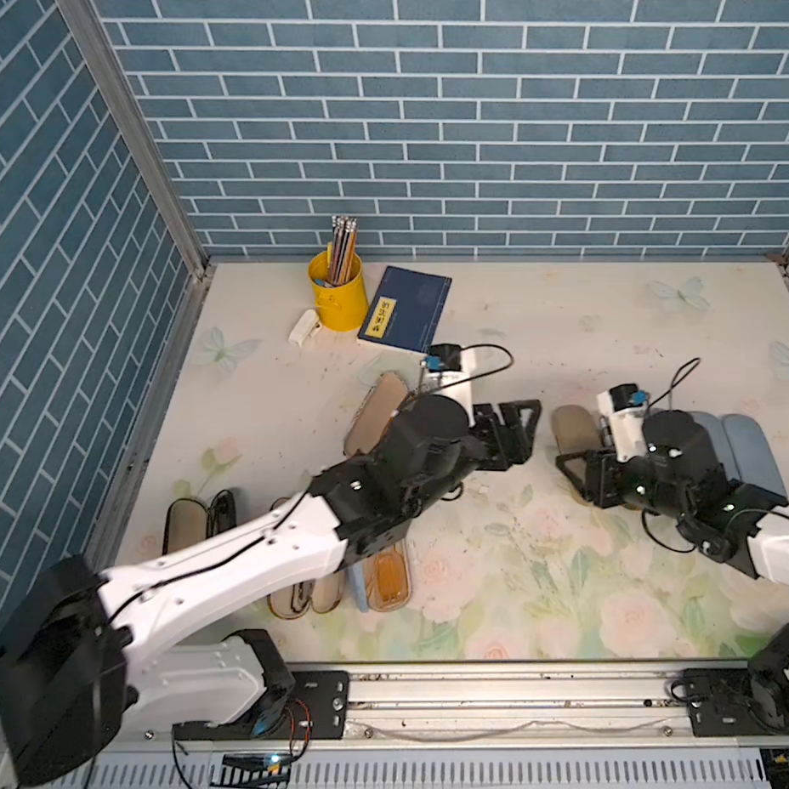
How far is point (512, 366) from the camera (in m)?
0.60
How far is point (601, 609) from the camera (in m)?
0.83
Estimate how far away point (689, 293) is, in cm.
119.1
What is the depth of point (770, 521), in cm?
59.8
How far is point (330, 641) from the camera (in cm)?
80.1
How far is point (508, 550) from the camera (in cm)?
87.6
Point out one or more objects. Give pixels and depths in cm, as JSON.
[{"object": "dark blue book", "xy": [405, 311], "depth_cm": 113.5}, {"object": "white eraser sharpener", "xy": [307, 328], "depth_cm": 108.8}, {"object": "pencils in cup", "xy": [343, 228], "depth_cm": 104.3}, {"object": "yellow pen cup", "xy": [340, 309], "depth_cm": 106.4}]
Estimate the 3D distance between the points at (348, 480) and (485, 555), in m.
0.37
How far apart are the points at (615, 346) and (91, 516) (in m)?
0.88
